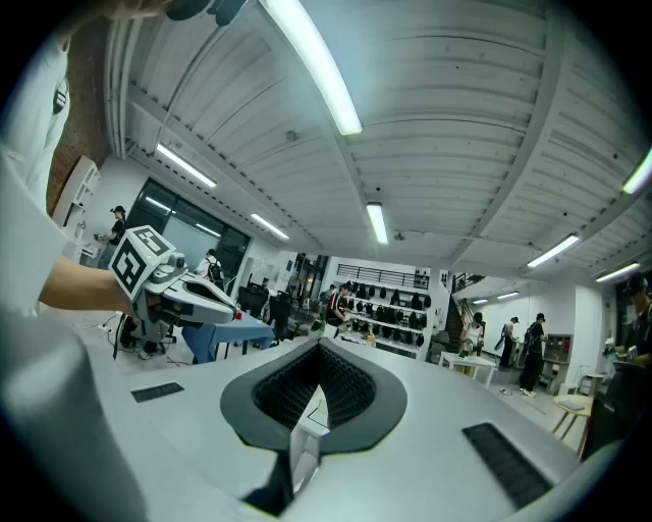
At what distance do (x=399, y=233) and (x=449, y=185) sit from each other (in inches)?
43.42

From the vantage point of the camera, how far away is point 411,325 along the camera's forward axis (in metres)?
2.942

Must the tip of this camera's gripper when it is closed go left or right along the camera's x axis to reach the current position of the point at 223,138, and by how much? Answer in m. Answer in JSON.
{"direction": "left", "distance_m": 1.414}

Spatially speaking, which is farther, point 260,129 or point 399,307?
point 399,307

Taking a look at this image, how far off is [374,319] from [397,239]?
75.44 inches

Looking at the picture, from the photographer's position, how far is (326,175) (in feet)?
6.951

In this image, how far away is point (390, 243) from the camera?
11.931 feet

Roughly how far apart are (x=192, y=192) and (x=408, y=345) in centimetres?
658.5

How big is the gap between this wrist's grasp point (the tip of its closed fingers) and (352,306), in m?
3.703

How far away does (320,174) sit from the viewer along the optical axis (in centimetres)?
212.7

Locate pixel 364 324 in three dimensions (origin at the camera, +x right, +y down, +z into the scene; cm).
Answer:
(96.8, 144.8, 333.3)

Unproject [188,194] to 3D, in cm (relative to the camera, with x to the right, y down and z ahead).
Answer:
(-355.5, -180.8, 315.9)

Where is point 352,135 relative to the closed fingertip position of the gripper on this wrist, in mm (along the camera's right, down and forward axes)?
(341, -1425, 1269)

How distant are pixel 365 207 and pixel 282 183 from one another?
1.492 meters

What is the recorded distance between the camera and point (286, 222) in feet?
12.212

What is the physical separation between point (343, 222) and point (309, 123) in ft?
7.196

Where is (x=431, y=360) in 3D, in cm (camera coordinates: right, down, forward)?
(247.2, 223.1, 270.0)

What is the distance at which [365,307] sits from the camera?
137.77 inches

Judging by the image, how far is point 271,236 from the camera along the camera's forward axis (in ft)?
17.503

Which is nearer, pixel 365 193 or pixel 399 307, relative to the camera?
pixel 365 193

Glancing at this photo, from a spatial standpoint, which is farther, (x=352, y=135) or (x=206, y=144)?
(x=206, y=144)

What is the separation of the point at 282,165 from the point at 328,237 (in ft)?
8.293

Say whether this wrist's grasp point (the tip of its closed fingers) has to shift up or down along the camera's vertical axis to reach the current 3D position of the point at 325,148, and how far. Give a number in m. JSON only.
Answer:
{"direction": "up", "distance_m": 1.444}

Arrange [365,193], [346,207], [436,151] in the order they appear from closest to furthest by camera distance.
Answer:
[436,151]
[365,193]
[346,207]

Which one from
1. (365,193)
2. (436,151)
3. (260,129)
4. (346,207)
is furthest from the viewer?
(346,207)

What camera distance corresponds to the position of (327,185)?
231.5 cm

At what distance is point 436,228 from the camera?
2.485 metres
